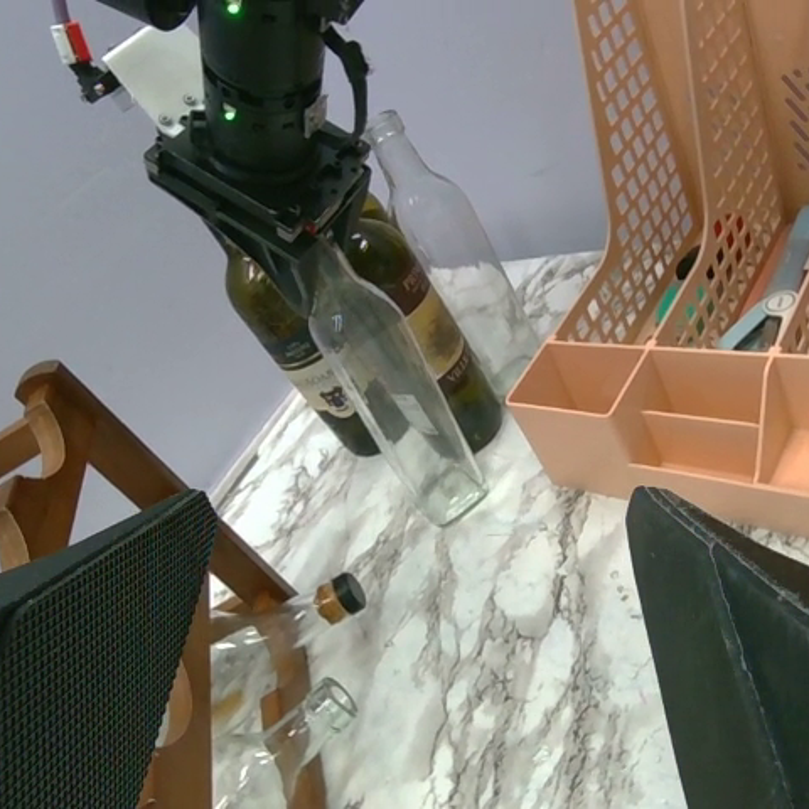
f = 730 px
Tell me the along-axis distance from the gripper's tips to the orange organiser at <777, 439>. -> Something like 7.3 inches.
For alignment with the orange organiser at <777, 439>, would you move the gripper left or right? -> It's right for the orange organiser at <777, 439>.
